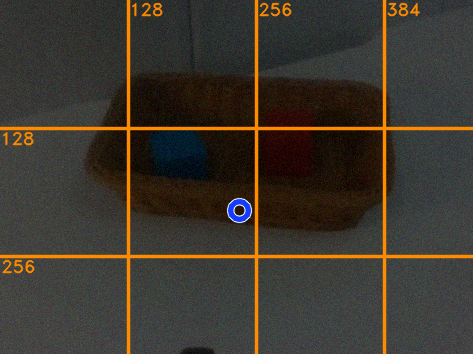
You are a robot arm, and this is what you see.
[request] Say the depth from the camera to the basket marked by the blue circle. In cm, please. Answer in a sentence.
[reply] The distance between the lens and the basket marked by the blue circle is 59.9 centimeters.
